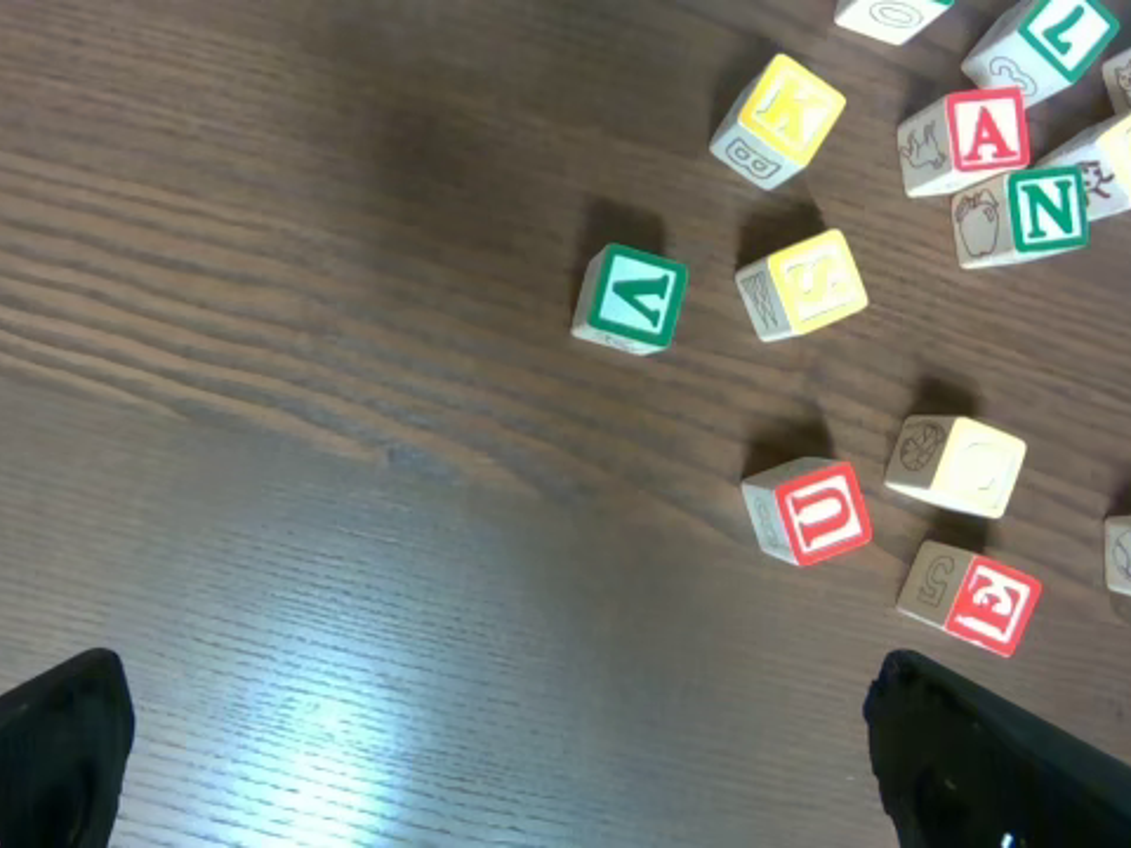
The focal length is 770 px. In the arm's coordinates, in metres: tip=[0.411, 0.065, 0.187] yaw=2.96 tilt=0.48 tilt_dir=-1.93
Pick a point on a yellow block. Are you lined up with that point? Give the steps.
Yellow block: at (795, 107)
Going straight down, the gripper lands at: (441, 524)
Offset right in the picture ≈ 0.120 m
Offset up in the picture ≈ 0.150 m
Picture right, in the arm's axes = (cos(yaw), sin(yaw)) = (cos(2.96), sin(2.96)) = (-0.984, 0.181)
Picture up, in the arm's axes = (-sin(yaw), cos(yaw)) = (-0.181, -0.984)
Move = offset right · picture right + offset up · picture up = 0.120 · (-0.984, 0.181) + 0.150 · (-0.181, -0.984) = (-0.145, -0.126) m
Target = tip + move = (0.411, 0.065) + (-0.145, -0.126) = (0.266, -0.061) m
Distance to move = √((-0.145)² + (-0.126)²) = 0.192 m
Lined up (within 0.02 m)? 0.192 ≥ 0.02, so no
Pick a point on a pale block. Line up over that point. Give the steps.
Pale block: at (632, 295)
Going straight down, the gripper lands at: (441, 524)
Offset right in the picture ≈ 0.063 m
Offset up in the picture ≈ 0.083 m
Picture right, in the arm's axes = (cos(yaw), sin(yaw)) = (cos(2.96), sin(2.96)) = (-0.984, 0.181)
Picture up, in the arm's axes = (-sin(yaw), cos(yaw)) = (-0.181, -0.984)
Move = offset right · picture right + offset up · picture up = 0.063 · (-0.984, 0.181) + 0.083 · (-0.181, -0.984) = (-0.077, -0.070) m
Target = tip + move = (0.411, 0.065) + (-0.077, -0.070) = (0.334, -0.005) m
Distance to move = √((-0.077)² + (-0.070)²) = 0.104 m
Lined up before the move (within 0.02 m)? 0.104 ≥ 0.02, so no
